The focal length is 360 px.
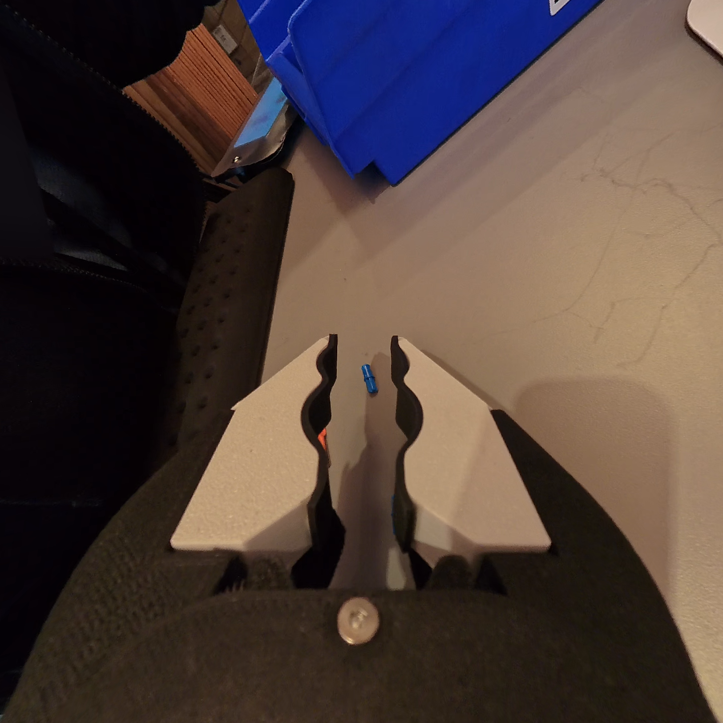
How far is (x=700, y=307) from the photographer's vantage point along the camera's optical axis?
4.88 inches

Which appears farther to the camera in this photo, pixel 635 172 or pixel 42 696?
pixel 635 172

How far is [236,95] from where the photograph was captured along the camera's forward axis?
1.973 feet

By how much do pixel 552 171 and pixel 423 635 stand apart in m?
0.205

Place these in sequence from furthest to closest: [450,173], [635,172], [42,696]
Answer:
[450,173]
[635,172]
[42,696]

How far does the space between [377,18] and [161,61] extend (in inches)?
10.97

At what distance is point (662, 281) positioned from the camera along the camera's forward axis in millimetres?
134

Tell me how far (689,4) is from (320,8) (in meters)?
0.174

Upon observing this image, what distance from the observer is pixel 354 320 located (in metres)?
0.215

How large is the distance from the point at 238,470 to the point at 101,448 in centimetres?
21.1

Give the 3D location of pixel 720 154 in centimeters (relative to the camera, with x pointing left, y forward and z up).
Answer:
(-13.8, 14.0, 7.9)

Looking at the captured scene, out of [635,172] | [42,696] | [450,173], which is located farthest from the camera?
[450,173]

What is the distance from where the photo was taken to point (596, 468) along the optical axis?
0.398ft

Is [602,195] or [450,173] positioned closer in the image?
[602,195]

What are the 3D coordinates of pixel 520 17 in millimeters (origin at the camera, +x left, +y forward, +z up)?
(-84, 194, 179)

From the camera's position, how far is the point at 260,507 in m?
0.068

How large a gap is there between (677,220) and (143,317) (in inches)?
12.34

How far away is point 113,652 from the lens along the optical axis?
4.8 centimetres

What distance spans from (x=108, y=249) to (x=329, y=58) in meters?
0.192

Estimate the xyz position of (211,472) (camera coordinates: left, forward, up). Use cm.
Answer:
(3.2, 7.5, -2.4)

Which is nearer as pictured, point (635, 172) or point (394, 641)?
point (394, 641)

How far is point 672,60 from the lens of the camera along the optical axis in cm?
16.8

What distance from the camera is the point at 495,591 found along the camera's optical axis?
0.060 m
